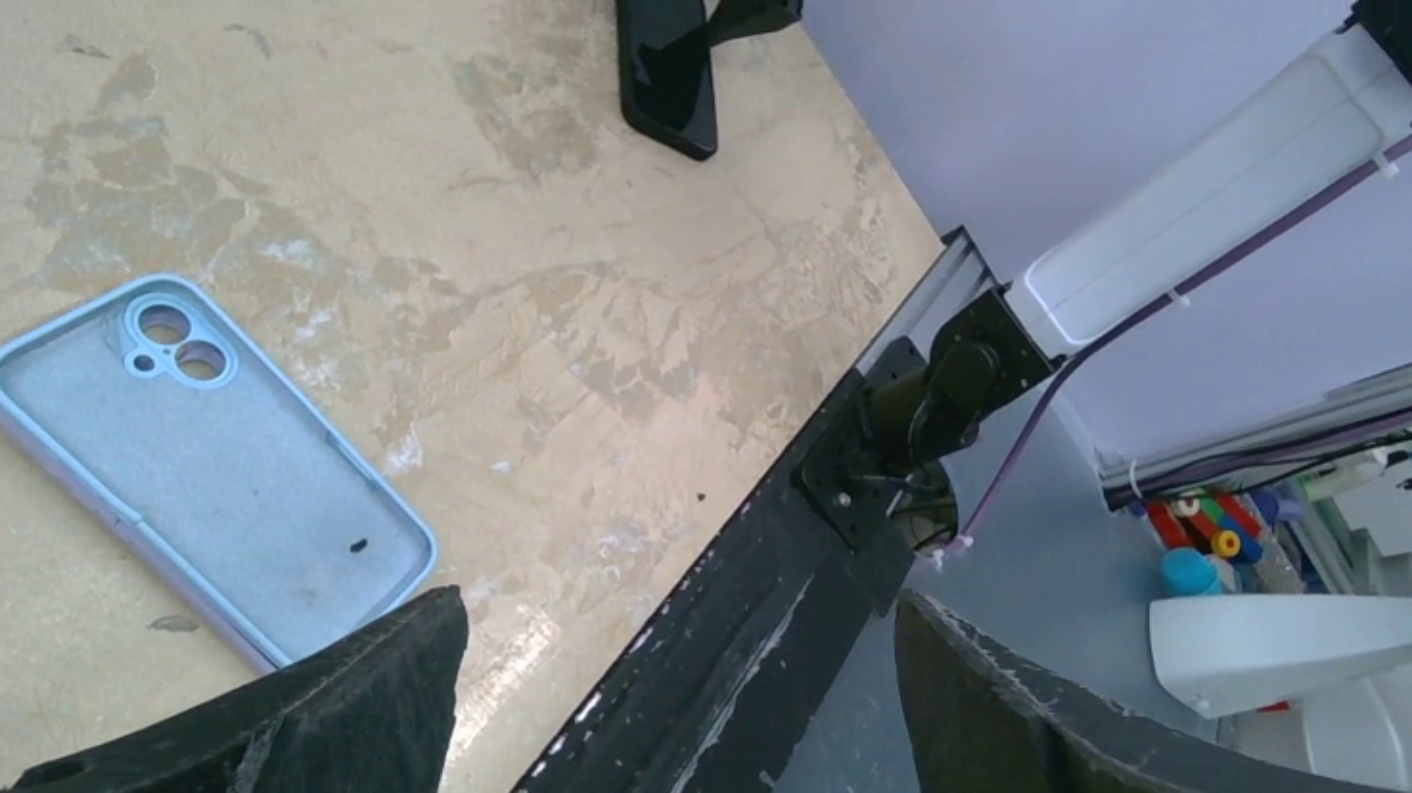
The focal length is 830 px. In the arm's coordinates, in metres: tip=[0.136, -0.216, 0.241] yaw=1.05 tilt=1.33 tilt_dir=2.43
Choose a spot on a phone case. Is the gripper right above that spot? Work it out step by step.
Phone case: at (144, 401)
Going straight down, the gripper lands at: (319, 723)
Offset right in the picture ≈ -0.083 m
Offset up in the picture ≈ 0.103 m
Picture right, in the arm's axes = (cos(yaw), sin(yaw)) = (cos(1.05), sin(1.05)) = (0.498, 0.867)
Picture up, in the arm's axes = (-sin(yaw), cos(yaw)) = (-0.867, 0.498)
Move = offset right · picture right + offset up · picture up = -0.083 · (0.498, 0.867) + 0.103 · (-0.867, 0.498) = (-0.131, -0.021) m
Goal = tip + move = (0.136, -0.216) + (-0.131, -0.021) = (0.005, -0.237) m
Distance to move = √((-0.131)² + (-0.021)²) = 0.133 m
Lined up (within 0.02 m)? 0.133 ≥ 0.02, so no
